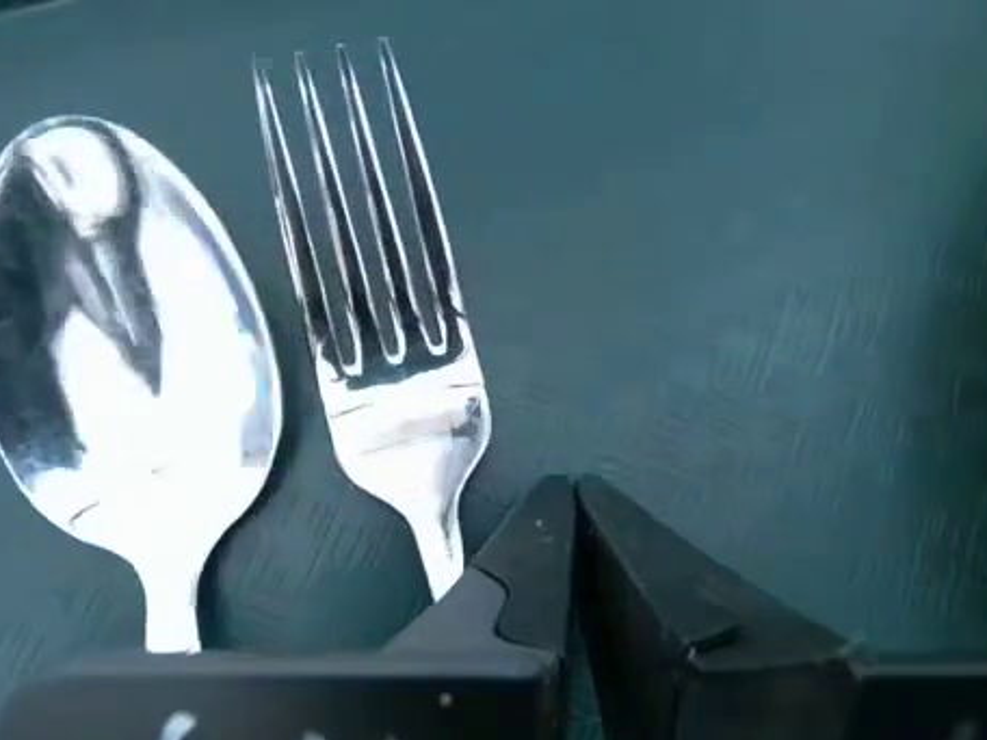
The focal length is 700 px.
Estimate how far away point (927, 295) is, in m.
0.122
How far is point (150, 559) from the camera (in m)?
0.110
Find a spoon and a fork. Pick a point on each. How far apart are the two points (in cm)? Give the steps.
Spoon: pixel (120, 342), depth ~ 11.4 cm
Fork: pixel (403, 399), depth ~ 11.9 cm
Gap across the image ~ 4.7 cm
Depth gap = 11.9 - 11.4 = 0.5 cm
Total distance = sqrt(gap across the image**2 + depth gap**2) = sqrt(4.7**2 + 0.5**2) = 4.7 cm
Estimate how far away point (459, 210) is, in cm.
12.9
